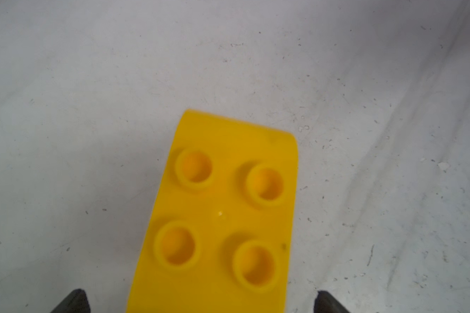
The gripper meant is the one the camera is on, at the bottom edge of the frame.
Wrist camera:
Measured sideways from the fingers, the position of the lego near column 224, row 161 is 0.6 centimeters to the right.
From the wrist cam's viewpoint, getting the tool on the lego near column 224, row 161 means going up.
